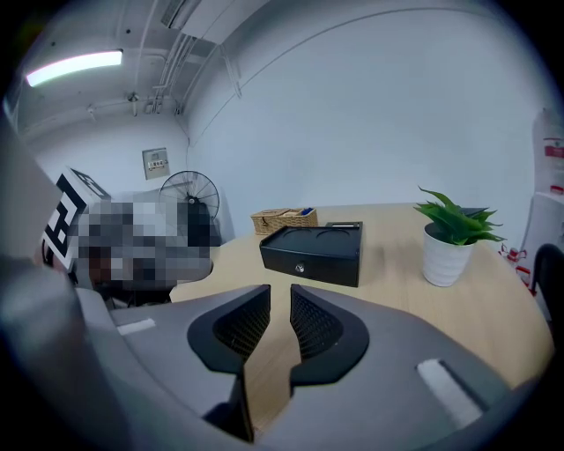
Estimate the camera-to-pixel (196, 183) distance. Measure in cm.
175.7 cm.
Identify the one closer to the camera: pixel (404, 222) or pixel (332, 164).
Pixel (404, 222).
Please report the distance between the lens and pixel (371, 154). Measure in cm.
67.2 cm.
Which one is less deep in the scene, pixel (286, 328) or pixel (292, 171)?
Pixel (286, 328).
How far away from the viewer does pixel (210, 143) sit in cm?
158.0 cm.
